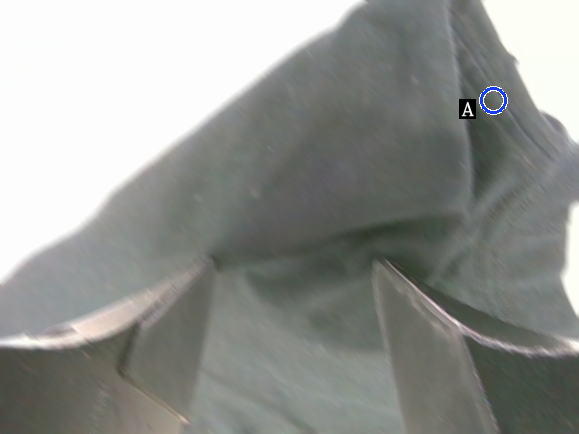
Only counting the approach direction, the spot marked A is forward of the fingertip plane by 12 millimeters.
